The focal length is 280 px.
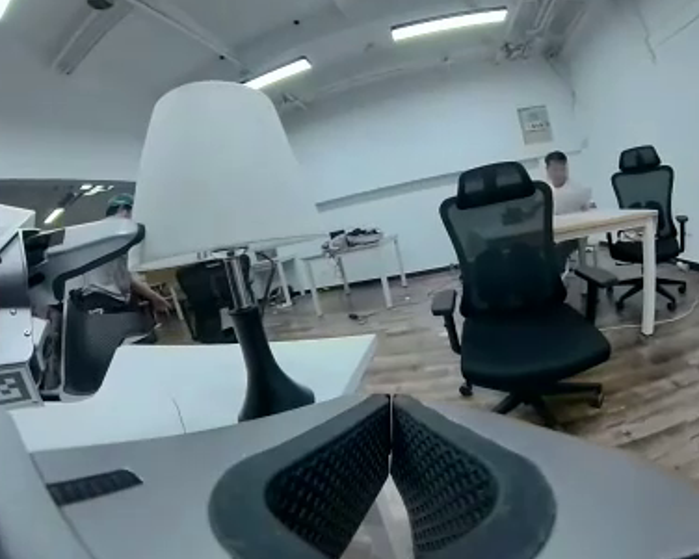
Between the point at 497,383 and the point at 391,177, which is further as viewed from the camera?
the point at 391,177

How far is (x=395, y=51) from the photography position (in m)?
3.165

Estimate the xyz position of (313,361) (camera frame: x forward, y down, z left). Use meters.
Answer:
(0.471, 0.137, 0.062)

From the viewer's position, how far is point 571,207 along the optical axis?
1.655 m

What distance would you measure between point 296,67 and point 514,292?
3.229m

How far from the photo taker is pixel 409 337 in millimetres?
2284

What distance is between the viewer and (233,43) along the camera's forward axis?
2.759 metres

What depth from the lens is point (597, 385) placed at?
2.997 ft

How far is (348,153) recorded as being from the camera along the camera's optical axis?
412.9 cm

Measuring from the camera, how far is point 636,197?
1480 mm

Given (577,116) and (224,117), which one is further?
(577,116)

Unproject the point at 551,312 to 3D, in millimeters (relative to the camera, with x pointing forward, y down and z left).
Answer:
(1008, 156, -846)

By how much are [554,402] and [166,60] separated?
16.114ft

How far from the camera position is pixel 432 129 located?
364.1 centimetres

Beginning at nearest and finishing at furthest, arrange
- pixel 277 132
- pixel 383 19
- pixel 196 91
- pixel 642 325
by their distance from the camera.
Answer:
pixel 196 91 < pixel 277 132 < pixel 642 325 < pixel 383 19

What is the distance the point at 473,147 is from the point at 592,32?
2228 millimetres

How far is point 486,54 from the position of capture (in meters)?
3.028

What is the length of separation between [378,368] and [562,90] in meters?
4.520

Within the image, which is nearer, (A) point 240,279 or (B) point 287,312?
(A) point 240,279

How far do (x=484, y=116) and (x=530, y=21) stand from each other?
56.95 inches

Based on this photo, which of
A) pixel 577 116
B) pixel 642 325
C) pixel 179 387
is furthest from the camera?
pixel 577 116

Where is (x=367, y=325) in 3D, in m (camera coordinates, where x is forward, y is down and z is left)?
(2.786, 0.463, -0.170)

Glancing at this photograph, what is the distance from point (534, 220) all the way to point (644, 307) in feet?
3.292
